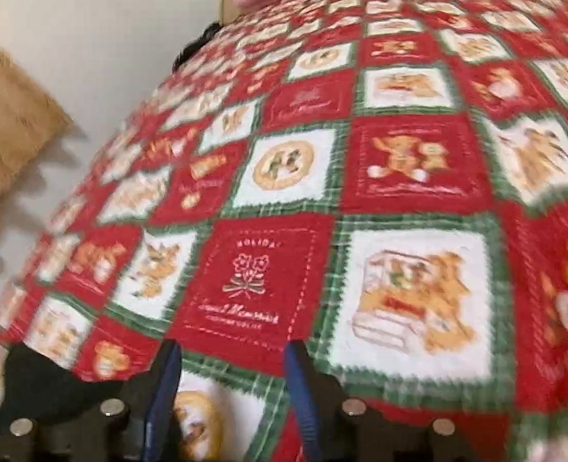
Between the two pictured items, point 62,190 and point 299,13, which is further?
point 62,190

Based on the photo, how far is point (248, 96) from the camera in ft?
1.167

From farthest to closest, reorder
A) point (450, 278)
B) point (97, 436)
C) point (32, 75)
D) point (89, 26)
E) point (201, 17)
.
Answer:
point (201, 17) → point (89, 26) → point (32, 75) → point (450, 278) → point (97, 436)

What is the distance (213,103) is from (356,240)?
1.104ft

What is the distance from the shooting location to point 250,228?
200 millimetres

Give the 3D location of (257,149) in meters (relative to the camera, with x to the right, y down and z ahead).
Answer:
(-0.021, -0.069, 0.259)

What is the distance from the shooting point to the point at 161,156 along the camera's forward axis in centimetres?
37.8

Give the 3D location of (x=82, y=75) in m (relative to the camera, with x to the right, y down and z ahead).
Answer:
(-0.994, -0.865, 1.247)

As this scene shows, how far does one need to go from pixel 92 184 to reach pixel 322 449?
56.6 centimetres

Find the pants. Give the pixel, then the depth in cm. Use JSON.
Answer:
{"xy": [44, 385], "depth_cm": 17.5}

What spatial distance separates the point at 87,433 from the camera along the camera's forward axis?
0.173ft

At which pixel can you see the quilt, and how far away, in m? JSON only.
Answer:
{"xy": [416, 165], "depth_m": 0.174}

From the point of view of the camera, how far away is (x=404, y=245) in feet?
0.477

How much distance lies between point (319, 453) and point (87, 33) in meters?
1.970

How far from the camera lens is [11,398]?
17.7 cm

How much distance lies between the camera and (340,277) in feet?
0.490

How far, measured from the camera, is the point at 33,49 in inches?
38.53

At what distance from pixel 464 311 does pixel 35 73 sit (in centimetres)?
173.1

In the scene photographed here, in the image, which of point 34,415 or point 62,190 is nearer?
point 34,415
